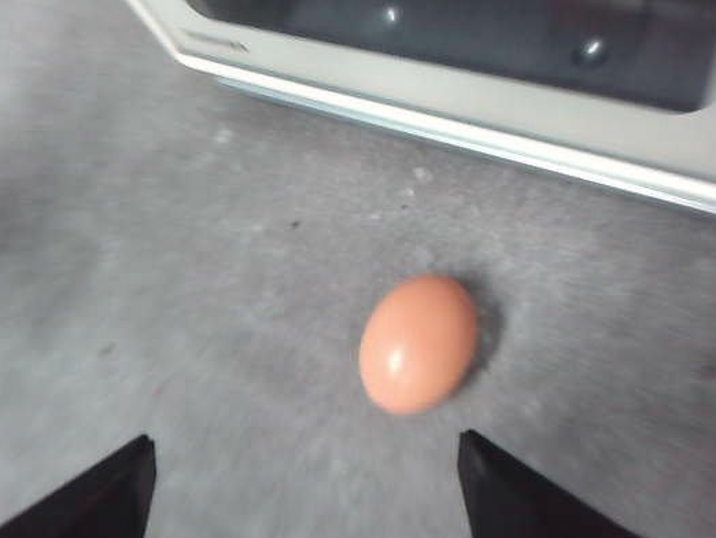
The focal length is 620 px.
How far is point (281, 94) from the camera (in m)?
0.333
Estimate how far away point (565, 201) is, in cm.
27.5
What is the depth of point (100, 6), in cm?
44.4
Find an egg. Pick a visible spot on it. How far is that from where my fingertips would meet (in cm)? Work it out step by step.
Where the fingertips would meet: at (310, 452), depth ~ 12.3 cm
Egg: at (417, 342), depth ~ 24.0 cm
Ahead = object depth - fingertip depth = 24.0 - 12.3 = 11.7 cm
Right of the fingertips ~ 4.2 cm
Down from the fingertips ~ -1.5 cm
Straight-line distance = sqrt(ahead**2 + right**2 + down**2) = sqrt(11.7**2 + 4.2**2 + (-1.5)**2) = 12.5 cm
